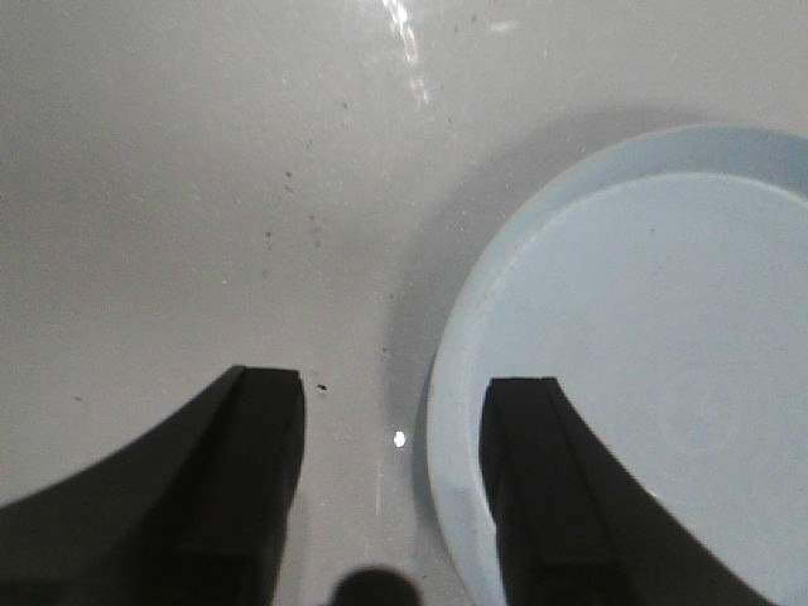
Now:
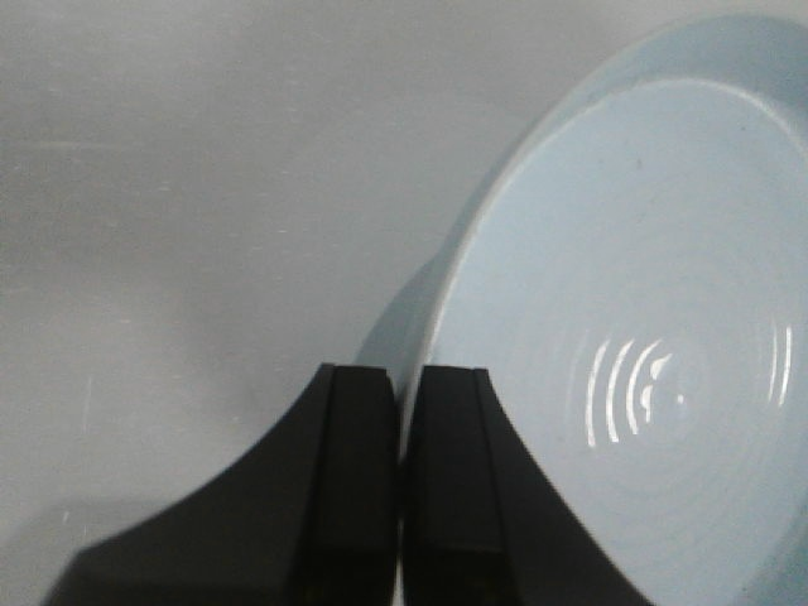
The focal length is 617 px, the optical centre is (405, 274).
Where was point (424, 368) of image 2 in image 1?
on the gripper
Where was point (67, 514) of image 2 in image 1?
[740, 461]
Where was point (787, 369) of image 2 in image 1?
out of view
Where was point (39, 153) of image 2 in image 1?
[765, 183]
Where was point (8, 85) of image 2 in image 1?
[754, 135]
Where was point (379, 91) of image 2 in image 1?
out of view
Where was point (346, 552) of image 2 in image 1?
on the gripper
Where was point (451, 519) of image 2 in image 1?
on the gripper
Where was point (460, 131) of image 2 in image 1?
out of view
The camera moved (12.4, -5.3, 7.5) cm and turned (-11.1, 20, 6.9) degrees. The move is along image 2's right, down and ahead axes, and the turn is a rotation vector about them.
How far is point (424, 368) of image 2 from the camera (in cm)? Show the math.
Same point in image 1: it moves with the camera, so can't triangulate
Estimated depth ≈ 11.1 cm
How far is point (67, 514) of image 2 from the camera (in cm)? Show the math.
Same point in image 1: (740, 461)
Lens distortion: small
Without the rotation = (740, 461) rotated by (11.1, -20, -6.9) degrees = (501, 299)
Disparity in x = 501 − 67 = 434 px
Pixels from centre = 501 − 405 = 96 px
Depth = (focal length × move right − pixels from centre × move ahead) / disparity = (617 × 12.4 − 96 × 7.5) / 434 = (7650.8 − 720) / 434 = 6930.8 / 434 = 16.0 cm
